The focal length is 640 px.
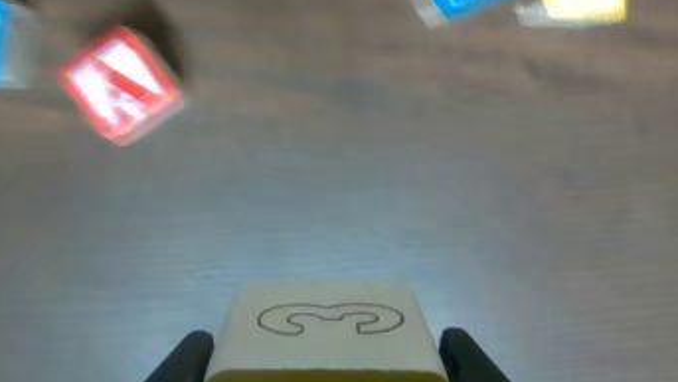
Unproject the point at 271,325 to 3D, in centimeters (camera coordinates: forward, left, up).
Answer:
(8.4, 0.9, -1.7)

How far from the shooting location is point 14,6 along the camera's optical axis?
220 millimetres

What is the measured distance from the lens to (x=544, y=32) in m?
0.258

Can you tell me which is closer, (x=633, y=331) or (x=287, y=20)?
(x=287, y=20)

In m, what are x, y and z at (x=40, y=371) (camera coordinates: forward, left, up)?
(0.261, 0.121, -0.073)

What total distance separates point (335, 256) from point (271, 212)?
31mm

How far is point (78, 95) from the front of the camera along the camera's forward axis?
8.49 inches

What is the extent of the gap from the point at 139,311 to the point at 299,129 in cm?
9.8

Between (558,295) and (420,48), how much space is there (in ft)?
0.392

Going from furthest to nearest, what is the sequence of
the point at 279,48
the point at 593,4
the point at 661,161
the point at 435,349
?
the point at 661,161 → the point at 279,48 → the point at 593,4 → the point at 435,349

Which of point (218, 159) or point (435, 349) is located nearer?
point (435, 349)

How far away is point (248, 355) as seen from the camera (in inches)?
2.99

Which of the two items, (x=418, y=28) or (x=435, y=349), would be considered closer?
(x=435, y=349)

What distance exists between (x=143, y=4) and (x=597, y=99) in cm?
18.7

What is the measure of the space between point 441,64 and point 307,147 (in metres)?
0.063

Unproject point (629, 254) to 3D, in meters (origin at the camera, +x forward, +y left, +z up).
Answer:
(0.278, -0.122, -0.026)

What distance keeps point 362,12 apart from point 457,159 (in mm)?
70

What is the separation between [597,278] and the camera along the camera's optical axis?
0.913 feet

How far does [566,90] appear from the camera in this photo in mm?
263

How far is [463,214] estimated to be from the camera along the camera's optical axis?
0.878ft

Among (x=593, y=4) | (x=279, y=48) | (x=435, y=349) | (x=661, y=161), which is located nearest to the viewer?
(x=435, y=349)

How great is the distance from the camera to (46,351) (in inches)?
10.24

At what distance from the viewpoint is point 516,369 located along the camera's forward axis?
282 millimetres
